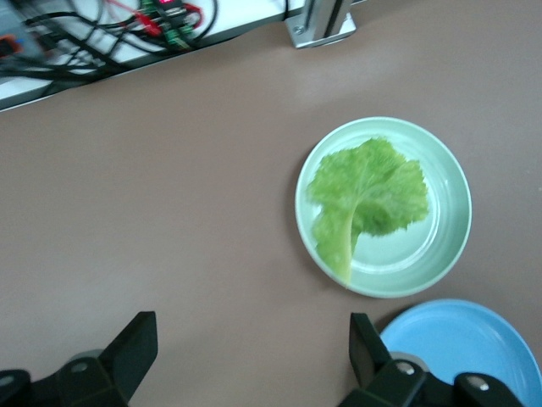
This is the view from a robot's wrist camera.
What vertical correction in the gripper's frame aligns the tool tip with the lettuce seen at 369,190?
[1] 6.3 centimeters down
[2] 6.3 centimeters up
[2] 6.3 centimeters up
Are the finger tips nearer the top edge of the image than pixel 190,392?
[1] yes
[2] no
[1] yes
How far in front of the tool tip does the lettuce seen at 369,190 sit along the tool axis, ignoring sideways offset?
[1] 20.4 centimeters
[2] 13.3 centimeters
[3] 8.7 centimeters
[1] 20.4 centimeters
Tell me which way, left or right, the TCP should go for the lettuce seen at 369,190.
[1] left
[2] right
[2] right
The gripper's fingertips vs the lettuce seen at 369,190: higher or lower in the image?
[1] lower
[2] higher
[1] lower
